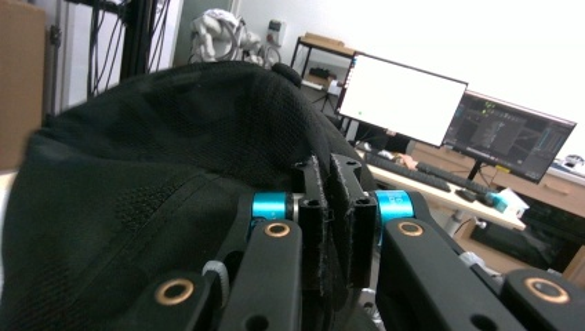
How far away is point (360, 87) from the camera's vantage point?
172.0 centimetres

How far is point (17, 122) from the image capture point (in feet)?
4.916

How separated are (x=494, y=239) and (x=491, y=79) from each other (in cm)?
140.5

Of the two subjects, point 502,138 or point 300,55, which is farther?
point 300,55

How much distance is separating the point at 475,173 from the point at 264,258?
2.034 metres

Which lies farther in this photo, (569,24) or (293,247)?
(569,24)

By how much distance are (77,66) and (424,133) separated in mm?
1974

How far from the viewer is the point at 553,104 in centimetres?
254.8

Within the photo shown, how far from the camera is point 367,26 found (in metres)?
2.927

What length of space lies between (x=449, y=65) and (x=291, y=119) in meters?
3.133

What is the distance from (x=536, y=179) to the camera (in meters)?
1.533

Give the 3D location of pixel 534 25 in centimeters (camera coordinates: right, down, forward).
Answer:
(203.6, -117.3, 250.0)

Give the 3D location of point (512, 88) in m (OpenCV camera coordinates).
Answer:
(1.945, -0.672, 2.624)

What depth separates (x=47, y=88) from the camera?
1613 mm

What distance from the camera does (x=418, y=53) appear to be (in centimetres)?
282.3

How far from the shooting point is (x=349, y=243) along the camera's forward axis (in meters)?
0.085

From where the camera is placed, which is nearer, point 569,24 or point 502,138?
point 502,138

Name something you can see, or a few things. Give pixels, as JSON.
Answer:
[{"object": "black cap", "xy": [166, 179]}]
